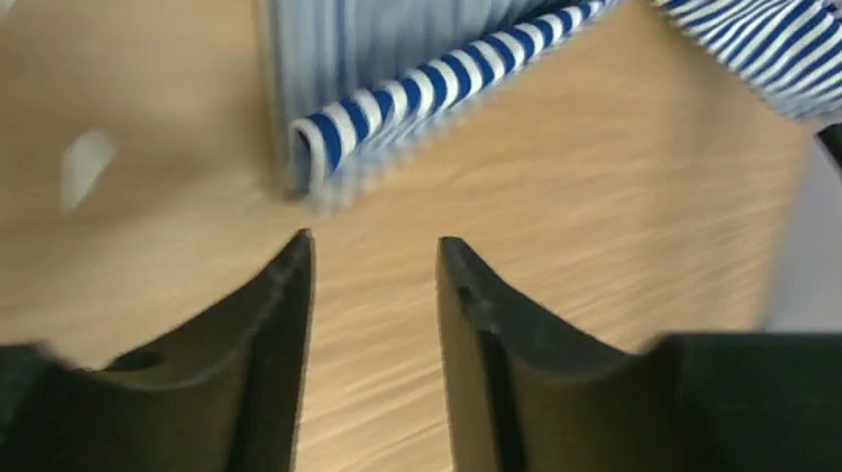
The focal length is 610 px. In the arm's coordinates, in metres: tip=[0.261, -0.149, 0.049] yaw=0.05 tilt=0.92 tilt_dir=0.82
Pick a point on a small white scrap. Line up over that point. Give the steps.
Small white scrap: at (91, 151)
Going straight down, the gripper lands at: (284, 206)
Gap right in the picture: about -0.050 m
Gap up in the picture: about 0.026 m
Picture right, in the arm's axes = (cos(yaw), sin(yaw)) = (cos(0.05), sin(0.05)) = (0.999, 0.050)
Picture up, in the arm's axes = (-sin(yaw), cos(yaw)) = (-0.050, 0.999)
Move = gap right * picture right + gap up * picture up = -0.050 * (0.999, 0.050) + 0.026 * (-0.050, 0.999) = (-0.051, 0.023) m
Goal = tip + move = (0.261, -0.149) + (-0.051, 0.023) = (0.210, -0.126) m
Length of the move = sqrt((-0.051)^2 + 0.023^2) = 0.056 m
Lined up before the move (within 0.02 m)? 0.056 >= 0.02, so no
